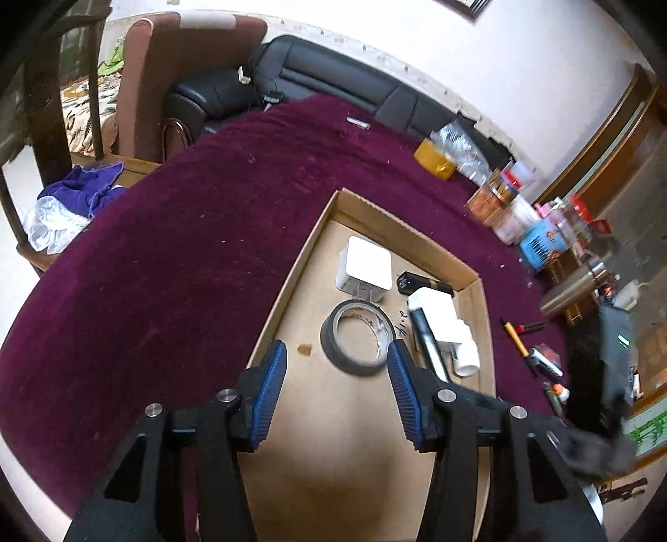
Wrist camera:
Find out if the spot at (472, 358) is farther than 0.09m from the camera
Yes.
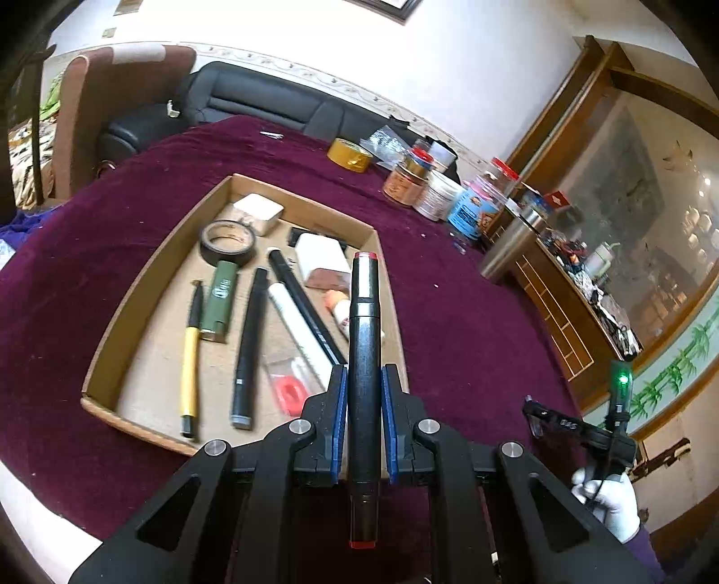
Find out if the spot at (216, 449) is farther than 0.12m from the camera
No.
